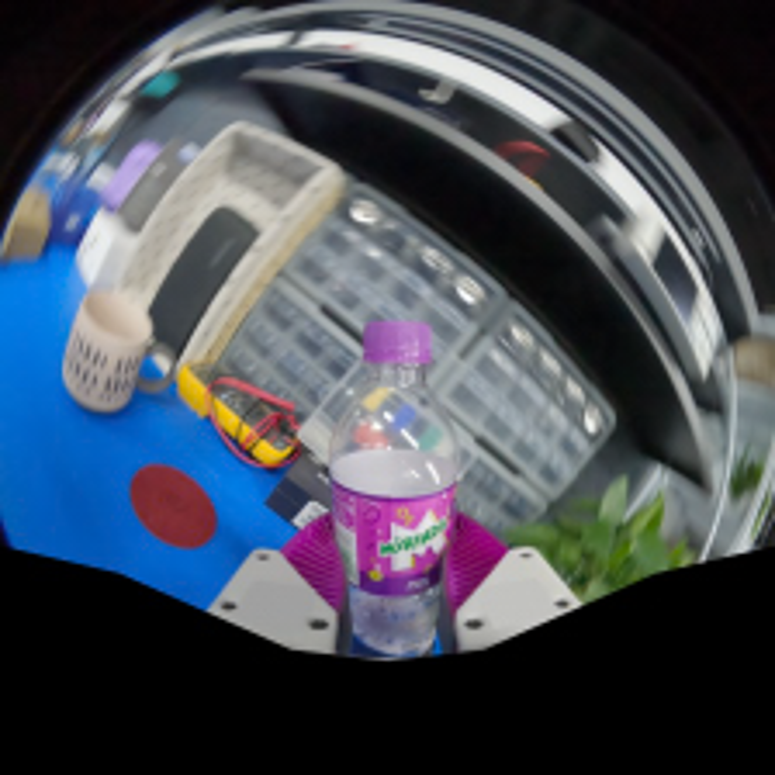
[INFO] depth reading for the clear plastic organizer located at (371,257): 0.39 m.
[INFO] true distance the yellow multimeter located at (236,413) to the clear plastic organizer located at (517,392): 0.37 m.
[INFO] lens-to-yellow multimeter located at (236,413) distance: 0.33 m.
